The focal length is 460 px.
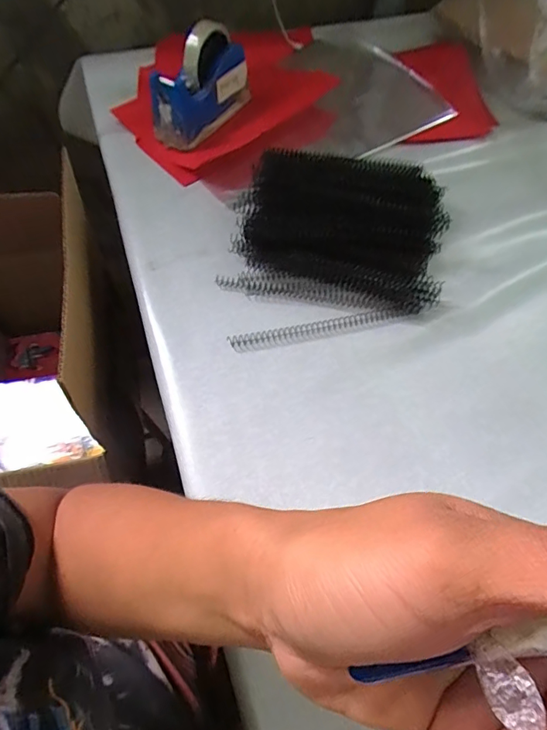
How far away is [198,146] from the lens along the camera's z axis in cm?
64.3

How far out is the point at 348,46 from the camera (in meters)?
0.88

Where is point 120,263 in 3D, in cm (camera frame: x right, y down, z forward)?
(-35.9, -23.7, 106.9)

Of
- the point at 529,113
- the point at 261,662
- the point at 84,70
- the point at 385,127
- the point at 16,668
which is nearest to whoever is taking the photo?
the point at 16,668

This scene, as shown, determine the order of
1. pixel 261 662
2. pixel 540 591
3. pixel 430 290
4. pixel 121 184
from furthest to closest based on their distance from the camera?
pixel 121 184 > pixel 430 290 > pixel 261 662 > pixel 540 591

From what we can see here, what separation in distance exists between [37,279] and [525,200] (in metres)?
0.73

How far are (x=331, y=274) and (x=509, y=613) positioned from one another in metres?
0.44

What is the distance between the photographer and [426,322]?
1.638ft

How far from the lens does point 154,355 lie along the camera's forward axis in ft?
1.56

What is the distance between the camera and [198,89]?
24.22 inches

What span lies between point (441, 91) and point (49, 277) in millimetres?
679

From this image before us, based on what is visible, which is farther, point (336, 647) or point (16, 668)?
point (16, 668)

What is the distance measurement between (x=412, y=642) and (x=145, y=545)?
13.7cm

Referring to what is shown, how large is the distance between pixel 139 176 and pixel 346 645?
0.59 metres

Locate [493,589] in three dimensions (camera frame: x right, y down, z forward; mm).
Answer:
(48, 49, 99)

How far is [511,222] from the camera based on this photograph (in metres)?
0.61

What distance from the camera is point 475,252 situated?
0.56 metres

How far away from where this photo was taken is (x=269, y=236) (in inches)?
21.10

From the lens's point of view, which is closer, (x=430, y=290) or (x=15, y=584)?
(x=15, y=584)

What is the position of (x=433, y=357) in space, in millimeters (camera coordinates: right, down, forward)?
(168, -8, 479)

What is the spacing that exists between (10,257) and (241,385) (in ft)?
1.40

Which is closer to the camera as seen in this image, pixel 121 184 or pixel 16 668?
pixel 16 668

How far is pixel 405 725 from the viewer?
13.5cm
